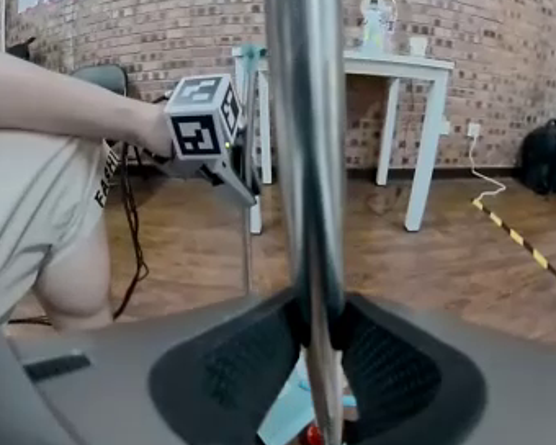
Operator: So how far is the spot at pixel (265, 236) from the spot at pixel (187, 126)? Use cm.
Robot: About 87.1cm
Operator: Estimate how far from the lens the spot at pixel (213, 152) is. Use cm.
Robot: About 29.7cm
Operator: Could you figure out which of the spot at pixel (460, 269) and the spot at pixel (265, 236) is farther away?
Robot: The spot at pixel (265, 236)
